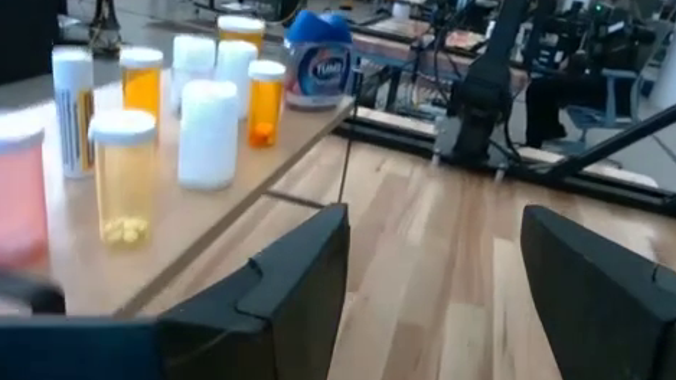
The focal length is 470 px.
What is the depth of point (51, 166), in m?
0.273
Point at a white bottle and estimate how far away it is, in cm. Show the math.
Position in the image: (208, 137)
Opposite edges: (205, 189), (211, 82)
Span in pixels = √((211 - 205)² + (189 - 82)²) = 107 px
True span ≈ 6.5 cm
Distance = focal length × true span / span in pixels = 470 × 6.5 / 107 = 28.6 cm
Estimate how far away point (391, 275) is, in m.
0.482
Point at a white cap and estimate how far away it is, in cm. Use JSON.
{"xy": [118, 127], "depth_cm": 20.2}
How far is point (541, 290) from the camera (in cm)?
9.5
